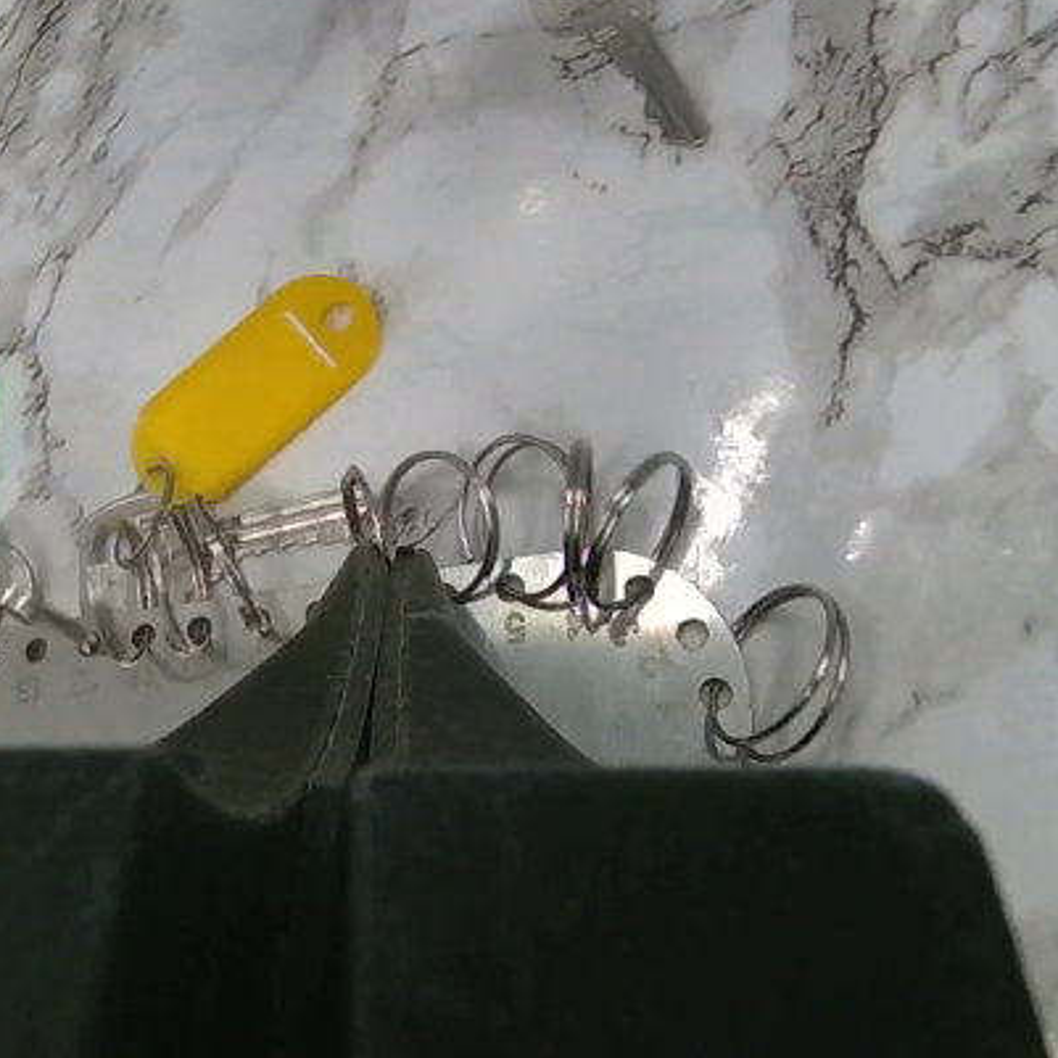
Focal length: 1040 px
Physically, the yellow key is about 4.9 centimeters in length.
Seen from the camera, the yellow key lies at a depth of 17.2 centimeters.
